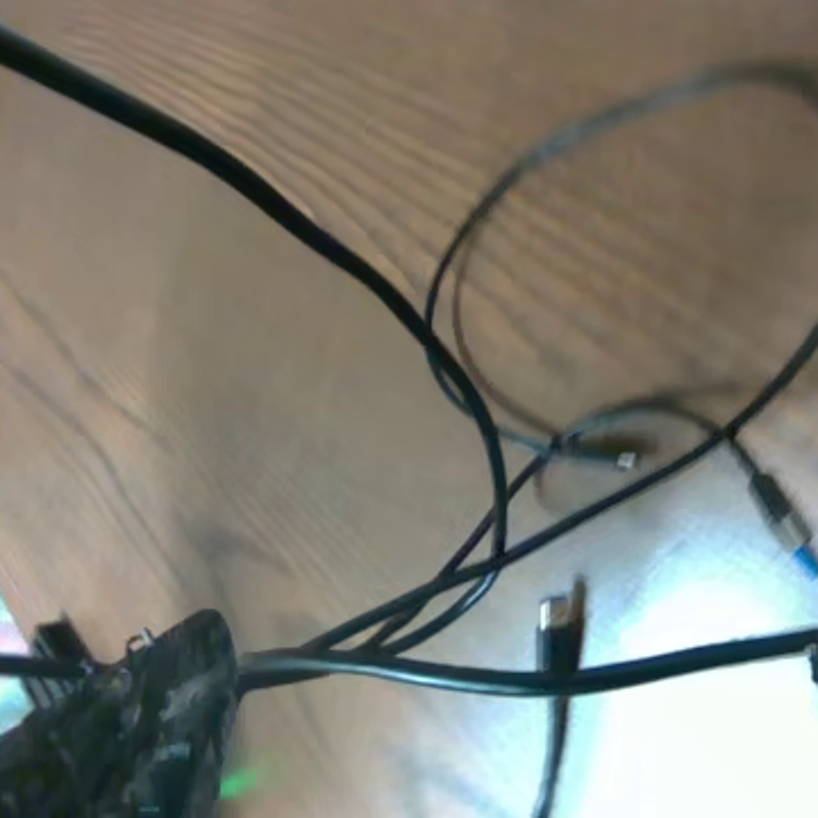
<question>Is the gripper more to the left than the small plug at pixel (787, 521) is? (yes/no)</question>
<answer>yes</answer>
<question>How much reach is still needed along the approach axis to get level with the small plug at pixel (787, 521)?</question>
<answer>6.1 inches</answer>
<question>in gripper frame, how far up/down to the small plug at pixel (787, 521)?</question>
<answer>3.0 inches down</answer>
